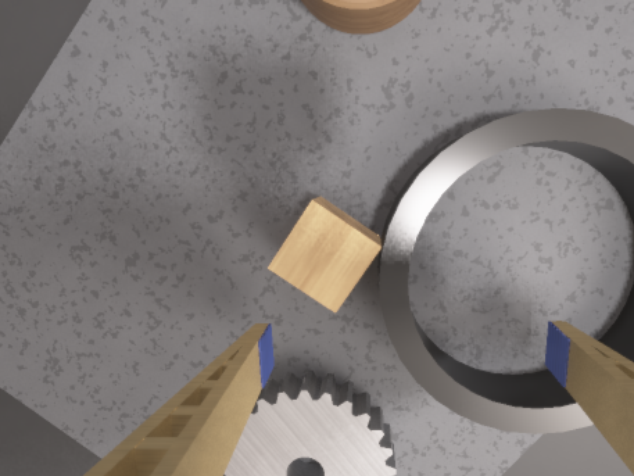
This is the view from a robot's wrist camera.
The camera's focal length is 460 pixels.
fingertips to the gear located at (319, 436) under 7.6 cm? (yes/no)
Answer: yes
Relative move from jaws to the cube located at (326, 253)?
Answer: left 2.4 cm, up 2.8 cm, back 0.3 cm
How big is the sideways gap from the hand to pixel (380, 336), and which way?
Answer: left 0.8 cm
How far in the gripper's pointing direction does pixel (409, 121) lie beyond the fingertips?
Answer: approx. 2.2 cm
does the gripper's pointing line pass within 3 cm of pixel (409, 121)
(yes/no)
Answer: no
